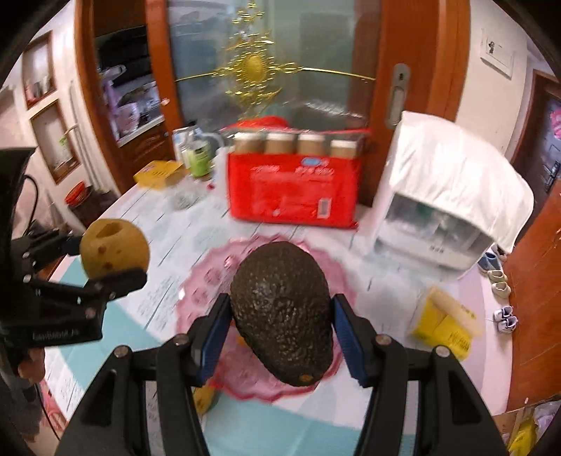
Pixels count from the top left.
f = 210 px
1. distance camera the dark avocado
Roughly is fine. Reply in plain English.
The dark avocado sits 0.10 metres from the camera.
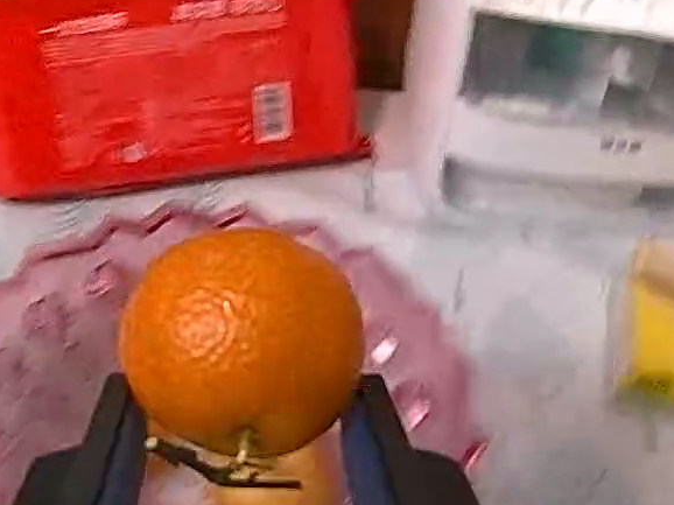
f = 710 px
2. distance camera the red package at (153,76)
Roughly is fine. Reply in plain English.
The red package at (153,76) sits 0.48 metres from the camera.
